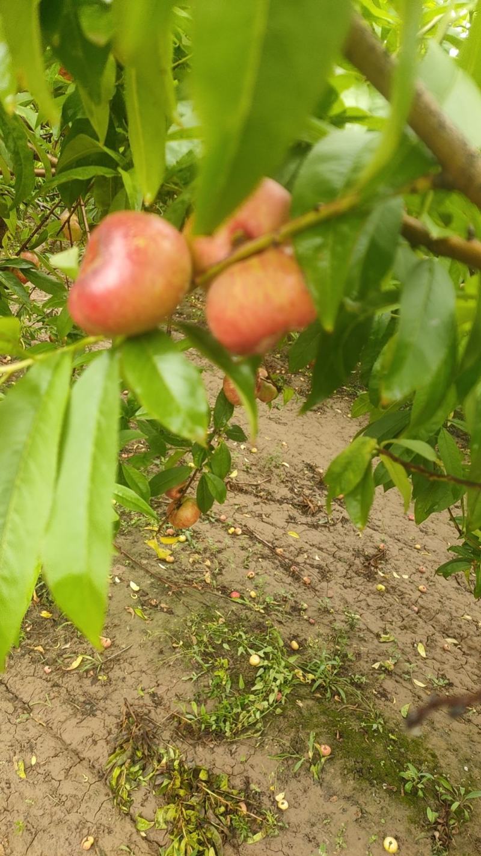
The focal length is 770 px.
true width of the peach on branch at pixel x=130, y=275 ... 6.4 centimeters.
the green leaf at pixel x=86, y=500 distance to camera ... 36.2 centimeters.
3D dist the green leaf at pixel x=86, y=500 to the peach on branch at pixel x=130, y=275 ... 10.7 centimeters.
